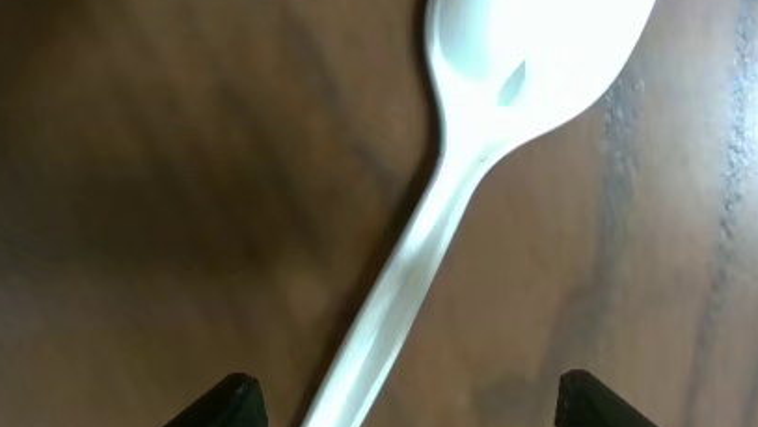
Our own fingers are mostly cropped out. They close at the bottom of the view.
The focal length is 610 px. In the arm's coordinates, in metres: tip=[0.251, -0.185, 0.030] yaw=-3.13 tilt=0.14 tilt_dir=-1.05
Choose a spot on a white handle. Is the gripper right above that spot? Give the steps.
White handle: at (362, 364)
Going straight down, the gripper lands at: (413, 300)
Error right in the picture ≈ -0.011 m
Error up in the picture ≈ -0.017 m
Picture right, in the arm's axes = (cos(yaw), sin(yaw)) = (cos(-3.13), sin(-3.13)) = (-1.000, -0.012)
Picture up, in the arm's axes = (-sin(yaw), cos(yaw)) = (0.012, -1.000)
Move = error right × picture right + error up × picture up = -0.011 × (-1.000, -0.012) + (-0.017) × (0.012, -1.000) = (0.011, 0.017) m
New position = tip + move = (0.251, -0.185) + (0.011, 0.017) = (0.262, -0.168) m
Length of the move = √(0.011² + 0.017²) = 0.02025 m
Lined up (within 0.02 m)? 0.02025 ≥ 0.02, so no
